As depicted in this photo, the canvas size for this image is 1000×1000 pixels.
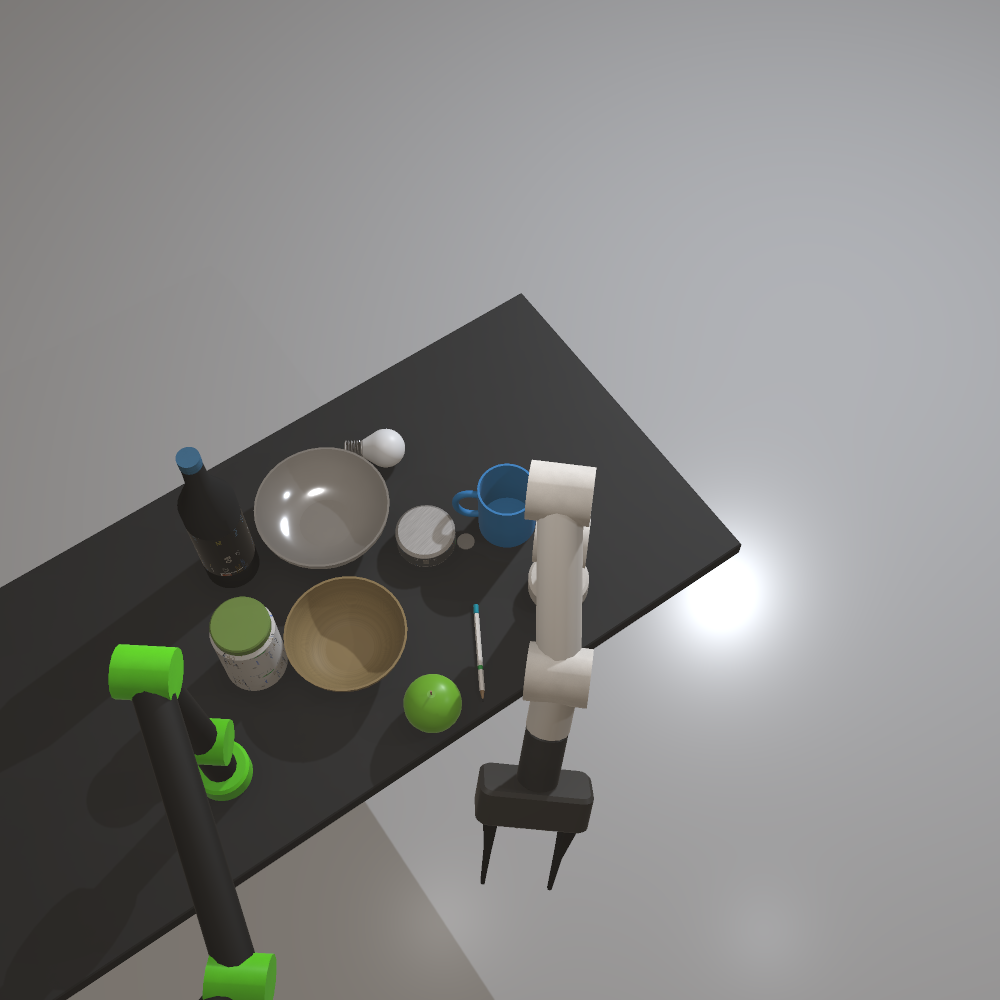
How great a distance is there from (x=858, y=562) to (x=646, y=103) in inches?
51.66

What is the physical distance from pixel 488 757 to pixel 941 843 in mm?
839

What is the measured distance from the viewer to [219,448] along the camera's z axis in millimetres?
2806

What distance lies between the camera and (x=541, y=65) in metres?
3.336

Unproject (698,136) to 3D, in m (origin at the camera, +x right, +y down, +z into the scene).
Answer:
(0.484, -0.885, 3.219)

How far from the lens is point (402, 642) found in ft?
5.823

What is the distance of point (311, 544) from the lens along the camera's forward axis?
189.2 centimetres

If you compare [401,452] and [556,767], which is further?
[401,452]

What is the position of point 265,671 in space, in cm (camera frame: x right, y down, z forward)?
(-30.9, 22.6, 174.1)

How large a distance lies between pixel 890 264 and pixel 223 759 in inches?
81.63

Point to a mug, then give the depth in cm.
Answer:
(501,498), 192.6 cm

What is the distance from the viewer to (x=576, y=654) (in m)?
1.418

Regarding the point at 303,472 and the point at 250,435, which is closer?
the point at 303,472

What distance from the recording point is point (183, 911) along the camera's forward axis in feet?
5.423

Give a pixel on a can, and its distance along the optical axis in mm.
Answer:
[425,535], 1863 mm

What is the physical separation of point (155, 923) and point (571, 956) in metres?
0.906

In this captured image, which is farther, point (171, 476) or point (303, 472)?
point (171, 476)

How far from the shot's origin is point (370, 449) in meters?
1.919

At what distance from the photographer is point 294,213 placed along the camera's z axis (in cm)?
311.2
